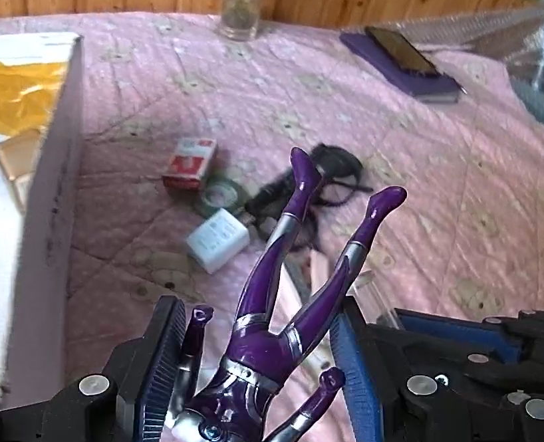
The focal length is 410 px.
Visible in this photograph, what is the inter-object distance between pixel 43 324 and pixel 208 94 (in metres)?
0.37

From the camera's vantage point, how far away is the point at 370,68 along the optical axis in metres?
0.63

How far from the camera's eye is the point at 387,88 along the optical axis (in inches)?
22.85

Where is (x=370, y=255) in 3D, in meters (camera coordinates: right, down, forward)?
(0.088, 0.031, 0.363)

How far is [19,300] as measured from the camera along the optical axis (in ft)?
0.47

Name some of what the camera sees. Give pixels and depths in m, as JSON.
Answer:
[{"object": "red pack", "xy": [191, 161], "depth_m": 0.362}, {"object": "white charger", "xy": [218, 239], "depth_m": 0.309}, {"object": "tape roll", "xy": [223, 196], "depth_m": 0.366}, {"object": "white box", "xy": [47, 226], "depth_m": 0.206}, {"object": "purple book", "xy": [390, 69], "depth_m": 0.630}, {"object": "pink bed", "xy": [493, 173], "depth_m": 0.513}]

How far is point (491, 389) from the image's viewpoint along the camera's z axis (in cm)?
9.7

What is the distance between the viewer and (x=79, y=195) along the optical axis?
33.4cm

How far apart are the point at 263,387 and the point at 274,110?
0.43 m

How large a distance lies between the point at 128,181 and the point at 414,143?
35.9cm

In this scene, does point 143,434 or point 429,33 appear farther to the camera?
point 429,33

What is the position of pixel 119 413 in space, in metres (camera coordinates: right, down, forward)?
(-0.030, 0.039, 0.073)

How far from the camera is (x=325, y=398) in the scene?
0.10m

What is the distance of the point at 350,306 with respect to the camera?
0.12m

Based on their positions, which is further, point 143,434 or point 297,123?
point 297,123

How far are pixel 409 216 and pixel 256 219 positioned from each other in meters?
0.17

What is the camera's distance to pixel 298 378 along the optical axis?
0.27m

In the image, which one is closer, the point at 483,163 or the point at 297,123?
the point at 297,123
